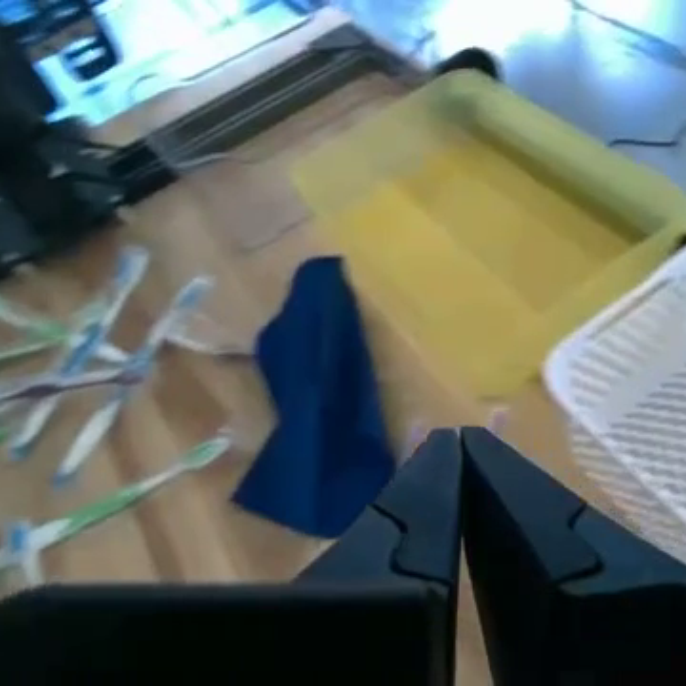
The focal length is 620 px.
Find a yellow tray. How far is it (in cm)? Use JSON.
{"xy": [492, 229], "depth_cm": 50.3}
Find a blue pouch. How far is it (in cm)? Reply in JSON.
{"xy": [317, 423], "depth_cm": 39.7}
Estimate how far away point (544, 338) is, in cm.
37.9
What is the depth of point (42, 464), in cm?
45.0
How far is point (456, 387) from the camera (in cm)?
42.3
